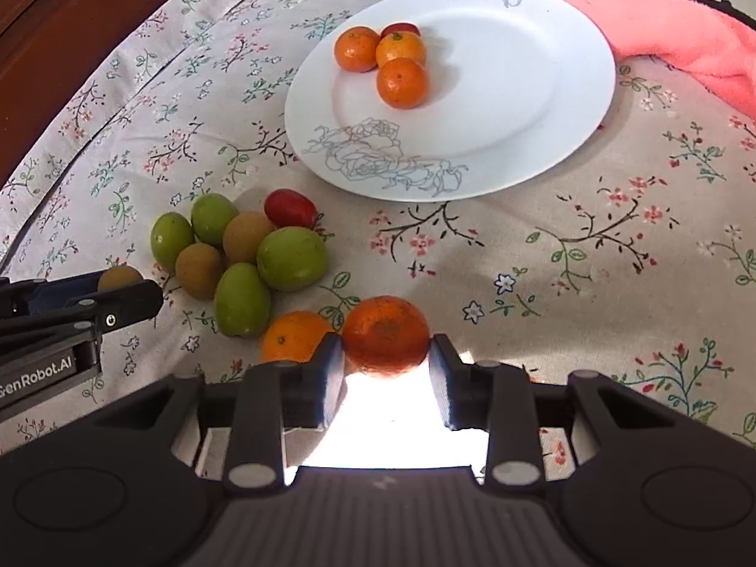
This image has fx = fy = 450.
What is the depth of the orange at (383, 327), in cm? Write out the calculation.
Physical span: about 2.5 cm
Endpoints: (379, 296), (391, 374)
Apparent span = sqrt((391 - 379)^2 + (374 - 296)^2) = 79 px
Distance from the camera = focal length * physical span / apparent span = 450 * 2.5 / 79 = 14.2 cm
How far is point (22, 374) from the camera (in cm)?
10.0
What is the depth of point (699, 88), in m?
0.224
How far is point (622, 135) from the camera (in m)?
0.219
